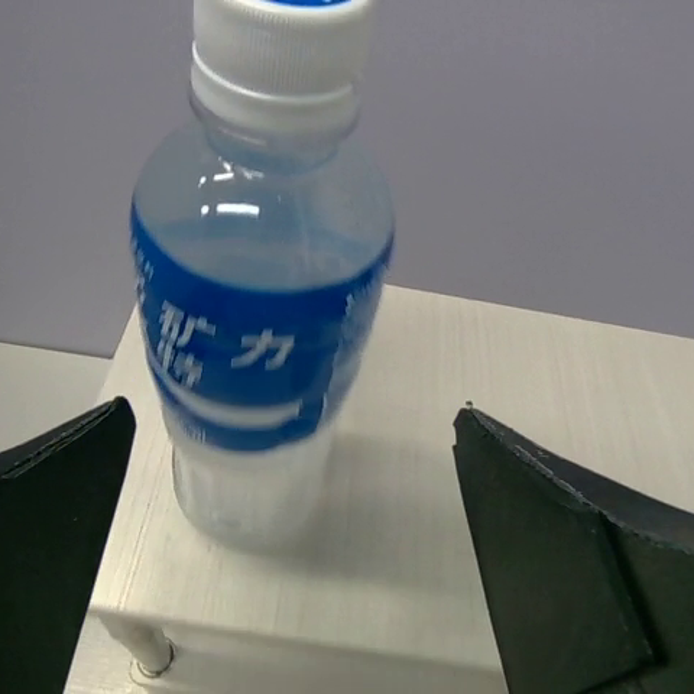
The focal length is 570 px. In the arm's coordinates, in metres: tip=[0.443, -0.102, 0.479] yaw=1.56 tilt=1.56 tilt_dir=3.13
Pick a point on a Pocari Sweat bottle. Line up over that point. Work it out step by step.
Pocari Sweat bottle: pixel (263, 217)
Where the gripper would land: (292, 417)
Gap right in the picture ~ -0.013 m
Gap up in the picture ~ 0.011 m
Picture right, in the arm's axes = (cos(yaw), sin(yaw)) = (cos(1.56), sin(1.56)) = (0.011, 1.000)
Picture up, in the arm's axes = (-sin(yaw), cos(yaw)) = (-1.000, 0.011)
Move = gap right * picture right + gap up * picture up = -0.013 * (0.011, 1.000) + 0.011 * (-1.000, 0.011) = (-0.011, -0.013) m
New position = tip + move = (0.443, -0.102) + (-0.011, -0.013) = (0.432, -0.115) m
Distance to move = sqrt((-0.011)**2 + (-0.013)**2) = 0.017 m
Lined up to begin with (within 0.02 m)? 0.017 < 0.02, so yes
